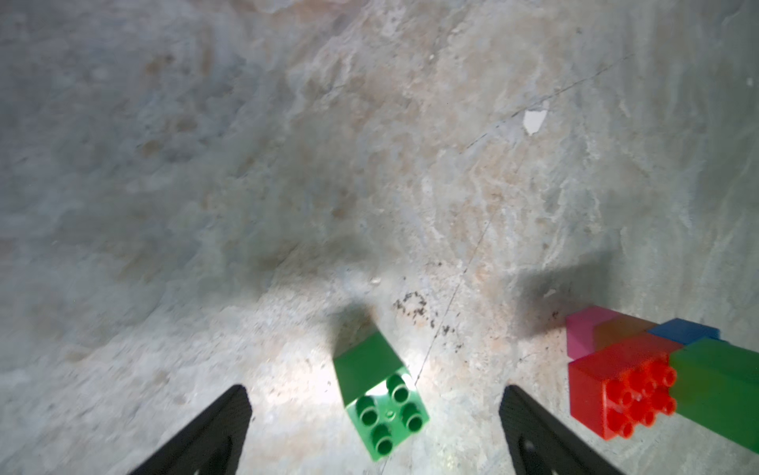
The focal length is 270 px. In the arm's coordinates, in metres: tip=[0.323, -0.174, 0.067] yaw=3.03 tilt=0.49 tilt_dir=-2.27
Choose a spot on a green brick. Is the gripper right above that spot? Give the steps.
Green brick: pixel (386, 409)
Where the gripper would land: (345, 328)
Error right in the picture ≈ 0.012 m
Error up in the picture ≈ -0.023 m
Picture right, in the arm's axes = (cos(yaw), sin(yaw)) = (cos(3.03), sin(3.03)) = (-0.994, 0.111)
Picture up, in the arm's axes = (-sin(yaw), cos(yaw)) = (-0.111, -0.994)
Move = error right * picture right + error up * picture up = 0.012 * (-0.994, 0.111) + (-0.023) * (-0.111, -0.994) = (-0.009, 0.024) m
Goal = tip + move = (0.323, -0.174) + (-0.009, 0.024) = (0.314, -0.150) m
Distance to move = sqrt((-0.009)^2 + 0.024^2) = 0.026 m
Lined up (within 0.02 m)? 0.026 >= 0.02, so no
